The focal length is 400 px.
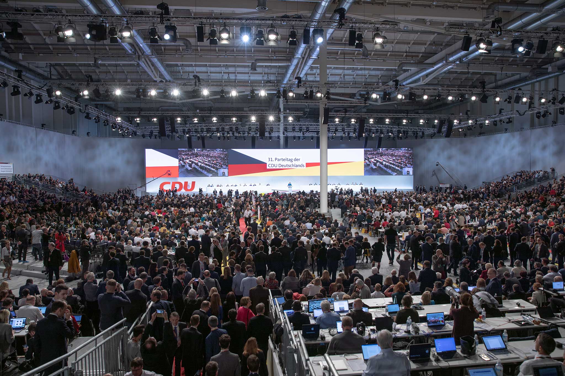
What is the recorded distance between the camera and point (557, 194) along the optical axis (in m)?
19.8

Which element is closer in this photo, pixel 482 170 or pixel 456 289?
pixel 456 289

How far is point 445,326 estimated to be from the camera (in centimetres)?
555

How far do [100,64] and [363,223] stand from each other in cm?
1501

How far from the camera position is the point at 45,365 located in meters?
3.79

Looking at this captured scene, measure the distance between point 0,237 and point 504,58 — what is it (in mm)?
22662

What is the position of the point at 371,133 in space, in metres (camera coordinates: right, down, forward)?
(7.24, -4.43, 32.69)

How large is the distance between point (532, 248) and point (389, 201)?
12577mm

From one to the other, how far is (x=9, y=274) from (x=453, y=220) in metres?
15.3

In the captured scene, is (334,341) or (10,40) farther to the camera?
(10,40)

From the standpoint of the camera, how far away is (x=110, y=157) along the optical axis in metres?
31.3

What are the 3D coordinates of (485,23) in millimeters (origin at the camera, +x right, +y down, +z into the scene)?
(6503, -5277, 12859)

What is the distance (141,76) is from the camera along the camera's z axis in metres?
23.0

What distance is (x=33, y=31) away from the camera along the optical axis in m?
16.4

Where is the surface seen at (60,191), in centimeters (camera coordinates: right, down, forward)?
(-1302, 21, 2348)

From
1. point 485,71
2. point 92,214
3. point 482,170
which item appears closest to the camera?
point 92,214

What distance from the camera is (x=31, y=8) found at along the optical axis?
44.9ft

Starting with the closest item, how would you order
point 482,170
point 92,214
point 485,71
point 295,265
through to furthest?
point 295,265
point 92,214
point 485,71
point 482,170

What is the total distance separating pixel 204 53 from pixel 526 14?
12775mm

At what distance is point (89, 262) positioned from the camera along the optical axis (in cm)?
1162

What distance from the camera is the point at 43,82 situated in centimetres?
2369

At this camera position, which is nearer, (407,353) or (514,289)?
(407,353)

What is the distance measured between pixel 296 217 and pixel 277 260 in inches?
256
